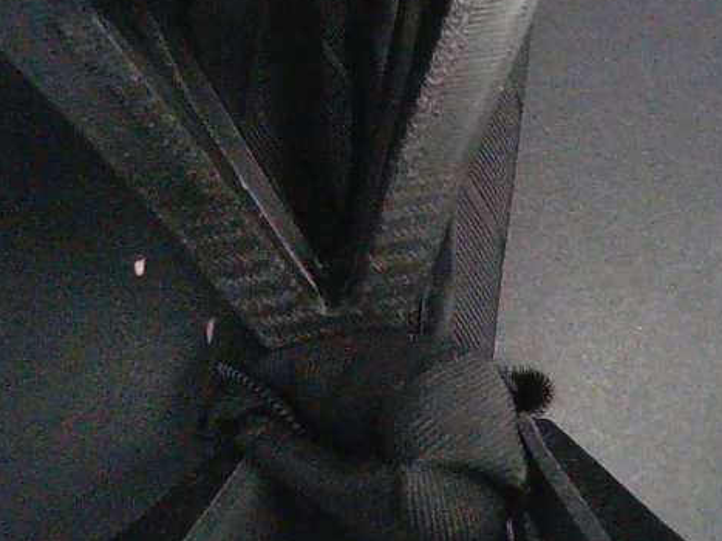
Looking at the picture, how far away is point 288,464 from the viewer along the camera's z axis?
0.277 feet

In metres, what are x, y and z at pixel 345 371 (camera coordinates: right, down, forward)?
(-0.002, 0.014, 0.087)

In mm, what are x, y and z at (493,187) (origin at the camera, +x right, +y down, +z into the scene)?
(26, -16, 118)

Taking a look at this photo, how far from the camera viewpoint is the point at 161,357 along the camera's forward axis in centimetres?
10.5

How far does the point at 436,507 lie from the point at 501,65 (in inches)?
2.13

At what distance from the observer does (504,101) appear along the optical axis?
12.4 cm

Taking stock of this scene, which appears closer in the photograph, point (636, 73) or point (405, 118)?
point (405, 118)

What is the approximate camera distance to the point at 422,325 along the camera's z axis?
0.354ft

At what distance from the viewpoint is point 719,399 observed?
0.115 metres

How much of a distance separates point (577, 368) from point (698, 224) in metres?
0.043

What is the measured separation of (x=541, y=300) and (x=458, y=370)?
39 millimetres

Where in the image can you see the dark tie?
(433, 407)

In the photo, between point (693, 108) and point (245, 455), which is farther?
point (693, 108)

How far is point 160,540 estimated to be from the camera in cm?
6.2

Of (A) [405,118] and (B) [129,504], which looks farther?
(B) [129,504]

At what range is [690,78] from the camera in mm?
132

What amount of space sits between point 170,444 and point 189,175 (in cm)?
5.2

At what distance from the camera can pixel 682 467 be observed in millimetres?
111
